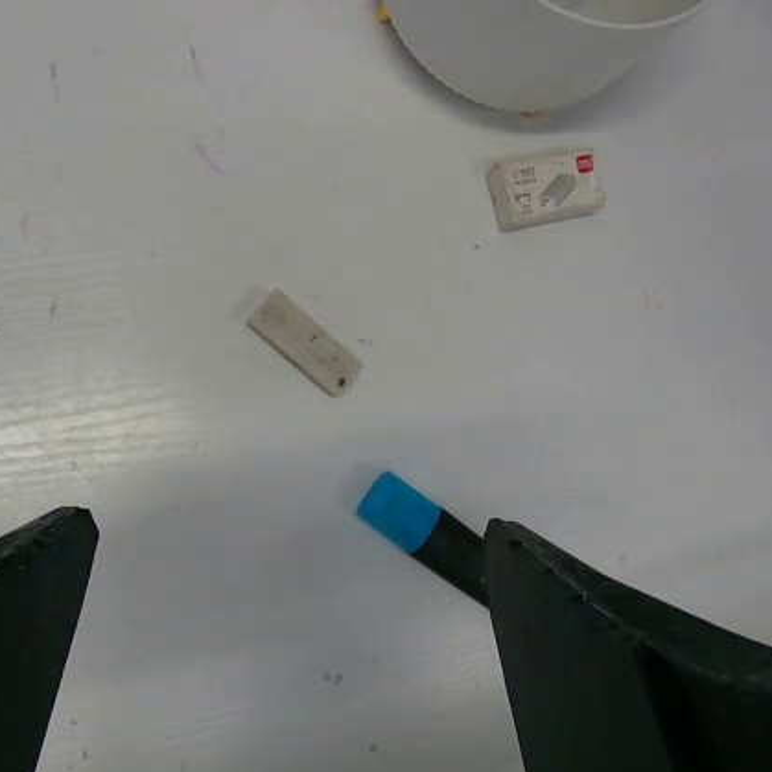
To center on the small white eraser located at (537, 188), the arm must translate right.
The sideways correction needed to align the end effector with the cup located at (527, 56) is 9 centimeters right.
The distance from the camera to the cup located at (527, 56) comes out to 30 centimeters.
